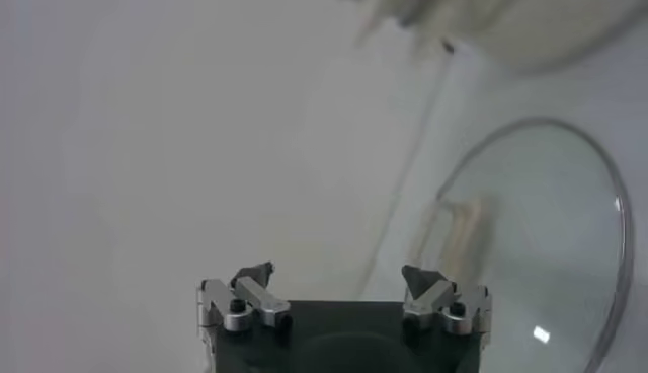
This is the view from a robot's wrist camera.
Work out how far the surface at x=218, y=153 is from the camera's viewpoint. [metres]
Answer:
0.601 metres
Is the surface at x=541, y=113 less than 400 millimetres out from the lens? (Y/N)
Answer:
Y
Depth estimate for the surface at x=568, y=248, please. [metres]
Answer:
0.240 metres
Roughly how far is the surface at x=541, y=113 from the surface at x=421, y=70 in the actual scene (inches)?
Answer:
13.1 inches
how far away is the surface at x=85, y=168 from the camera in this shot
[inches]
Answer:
23.3 inches
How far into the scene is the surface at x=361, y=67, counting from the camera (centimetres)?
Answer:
60.3 centimetres
